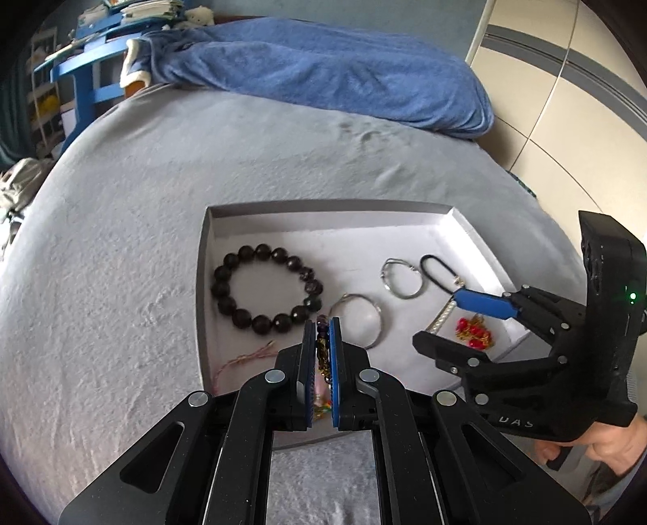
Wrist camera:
Would pixel (330, 263) be more than 37 centimetres from the camera in this shot? Reply YES or NO.
Answer: NO
Is pixel (403, 256) at less than 50 centimetres from the camera? Reply YES or NO.
Answer: YES
So how far away from us is pixel (235, 104) in this picture?
Answer: approx. 50 centimetres
Is pixel (257, 253) less than 13 centimetres away from where the picture was taken? Reply YES or NO.
Answer: NO
What's the depth to pixel (455, 95)?
Answer: approx. 64 centimetres
From where this photo was taken, how far away is pixel (136, 139)?
Answer: approx. 31 centimetres
